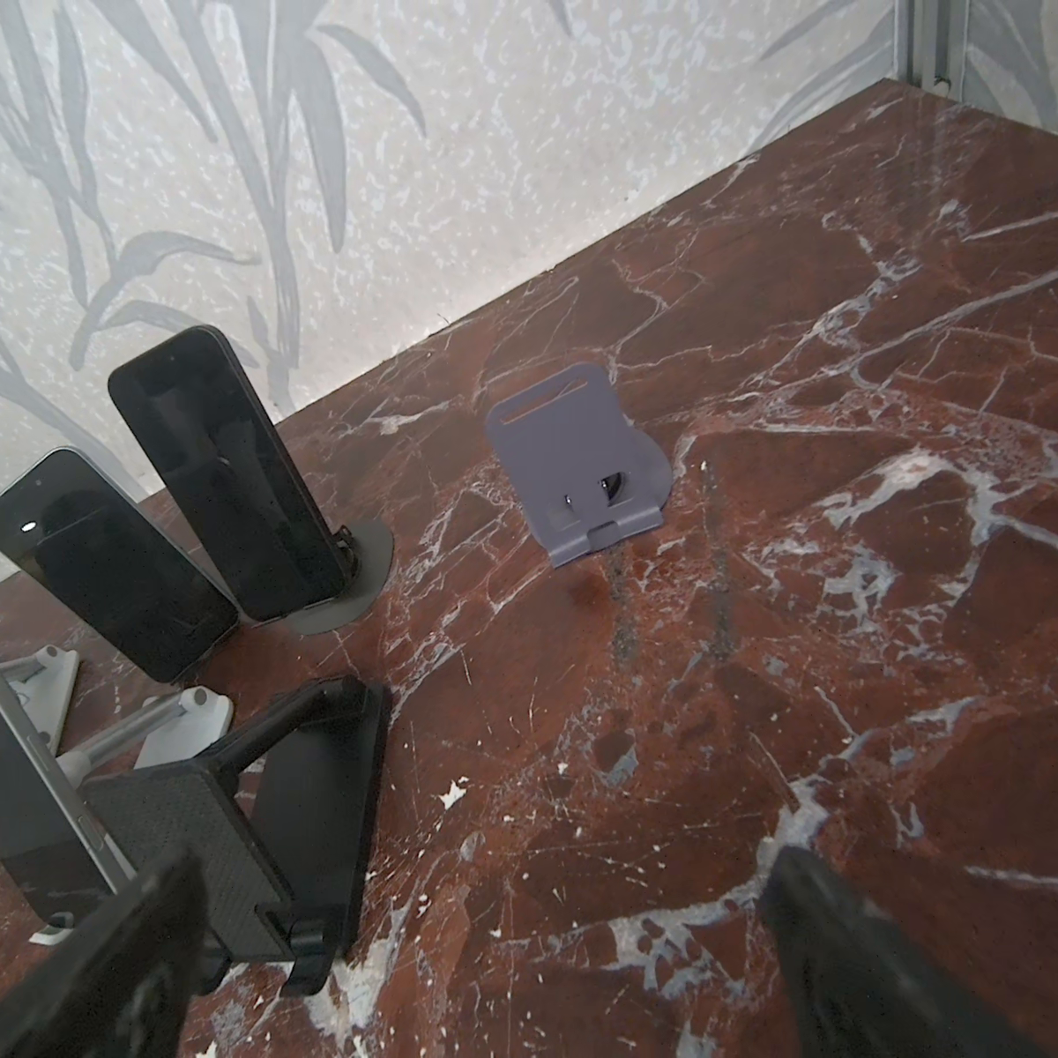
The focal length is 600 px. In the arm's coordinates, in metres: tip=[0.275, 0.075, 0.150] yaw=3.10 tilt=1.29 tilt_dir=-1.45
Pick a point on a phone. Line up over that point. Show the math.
Phone: at (184, 398)
Going straight down, the gripper lands at: (688, 1013)
Offset right in the picture: about -0.156 m
Offset up in the picture: about 0.225 m
Picture right, in the arm's axes = (cos(yaw), sin(yaw)) = (cos(3.10), sin(3.10)) = (-0.999, 0.042)
Picture up, in the arm's axes = (-sin(yaw), cos(yaw)) = (-0.042, -0.999)
Move = offset right * picture right + offset up * picture up = -0.156 * (-0.999, 0.042) + 0.225 * (-0.042, -0.999) = (0.146, -0.231) m
New position = tip + move = (0.275, 0.075) + (0.146, -0.231) = (0.421, -0.156) m
Length of the move = sqrt(0.146^2 + (-0.231)^2) = 0.273 m
Lined up before the move (within 0.02 m)? 0.273 >= 0.02, so no
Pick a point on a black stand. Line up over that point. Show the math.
Black stand: at (266, 865)
Going straight down, the gripper lands at: (688, 1013)
Offset right in the picture: about -0.127 m
Offset up in the picture: about 0.043 m
Picture right, in the arm's axes = (cos(yaw), sin(yaw)) = (cos(3.10), sin(3.10)) = (-0.999, 0.042)
Picture up, in the arm's axes = (-sin(yaw), cos(yaw)) = (-0.042, -0.999)
Move = offset right * picture right + offset up * picture up = -0.127 * (-0.999, 0.042) + 0.043 * (-0.042, -0.999) = (0.125, -0.048) m
New position = tip + move = (0.275, 0.075) + (0.125, -0.048) = (0.400, 0.027) m
Length of the move = sqrt(0.125^2 + (-0.048)^2) = 0.134 m
Lined up before the move (within 0.02 m)? 0.134 >= 0.02, so no
